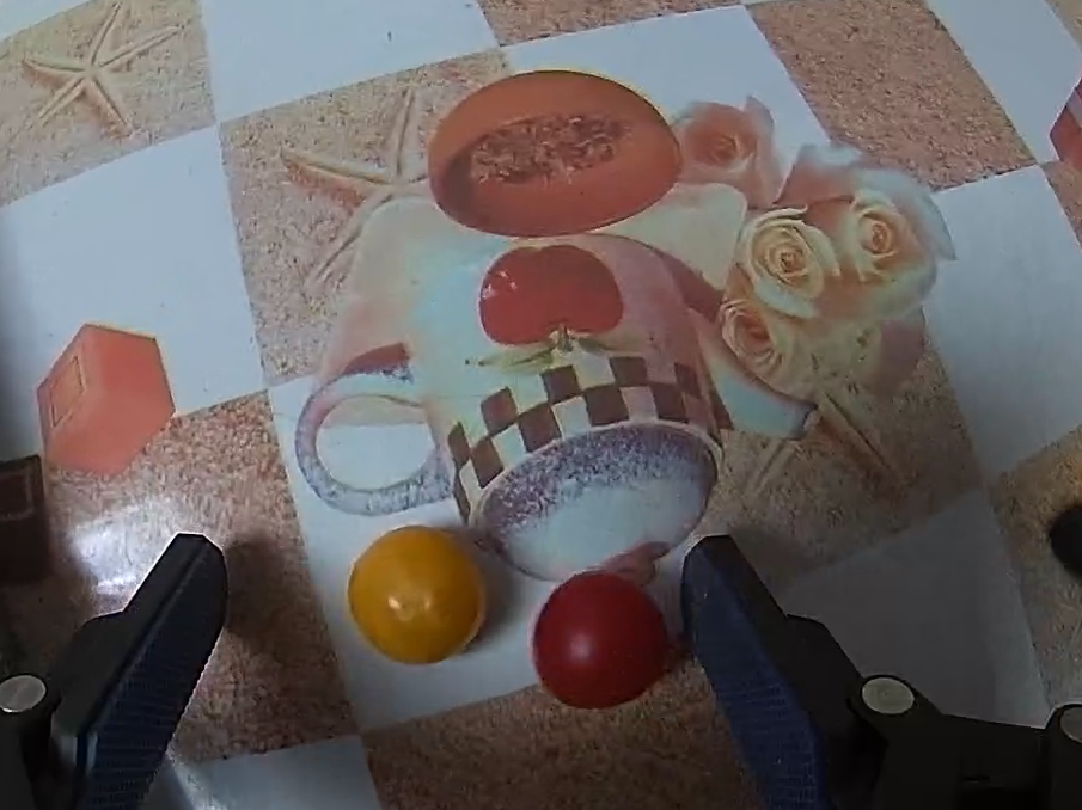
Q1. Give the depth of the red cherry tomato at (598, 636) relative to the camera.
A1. Roughly 101 mm.

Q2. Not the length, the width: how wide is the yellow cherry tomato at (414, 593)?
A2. Around 21 mm across.

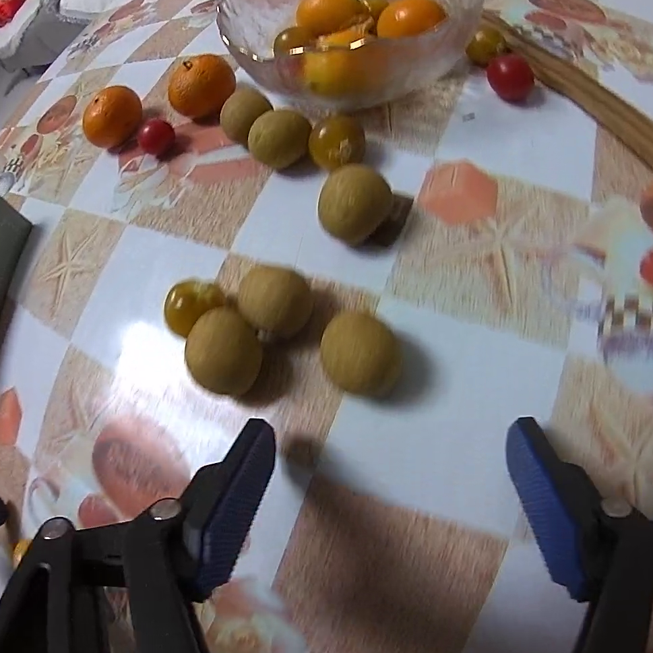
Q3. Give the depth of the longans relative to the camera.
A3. Roughly 114 mm.

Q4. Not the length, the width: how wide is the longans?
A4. Around 24 mm across.

